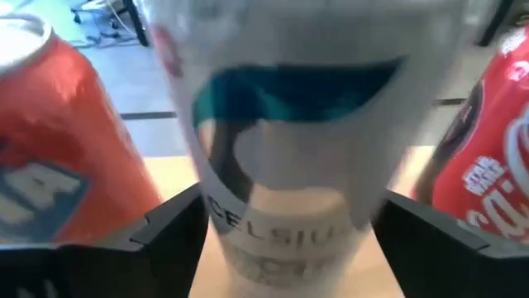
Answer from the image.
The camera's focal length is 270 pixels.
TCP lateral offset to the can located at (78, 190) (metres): 0.079 left
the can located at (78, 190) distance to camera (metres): 0.096
